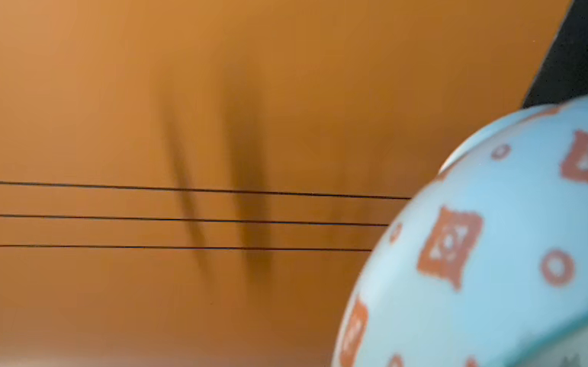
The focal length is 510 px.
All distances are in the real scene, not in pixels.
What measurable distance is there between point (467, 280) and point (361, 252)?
0.35 m

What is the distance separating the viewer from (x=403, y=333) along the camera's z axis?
73mm

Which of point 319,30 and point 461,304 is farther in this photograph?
point 319,30

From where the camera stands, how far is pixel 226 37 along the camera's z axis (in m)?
0.25

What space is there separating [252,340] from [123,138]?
1.013 ft

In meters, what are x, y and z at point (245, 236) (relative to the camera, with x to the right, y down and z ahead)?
(-0.030, 0.034, 0.397)

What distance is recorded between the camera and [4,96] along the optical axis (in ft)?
0.96

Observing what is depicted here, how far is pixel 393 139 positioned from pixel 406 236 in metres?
0.23

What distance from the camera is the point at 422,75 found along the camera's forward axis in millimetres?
259

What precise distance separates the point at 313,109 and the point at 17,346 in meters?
0.41

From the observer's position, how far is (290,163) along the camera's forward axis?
0.33 meters

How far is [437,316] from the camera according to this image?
2.70 inches

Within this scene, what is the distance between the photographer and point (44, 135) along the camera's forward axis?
12.42 inches

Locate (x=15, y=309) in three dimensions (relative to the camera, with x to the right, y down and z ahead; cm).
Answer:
(-21.1, 9.0, 49.6)

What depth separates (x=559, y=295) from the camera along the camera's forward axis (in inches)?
2.22

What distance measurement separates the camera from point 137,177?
34.3cm

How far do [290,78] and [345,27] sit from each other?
4.3 centimetres

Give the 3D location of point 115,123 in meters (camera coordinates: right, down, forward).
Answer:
(-0.090, -0.032, 0.304)

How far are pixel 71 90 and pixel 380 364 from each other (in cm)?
25.1

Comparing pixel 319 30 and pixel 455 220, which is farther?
pixel 319 30
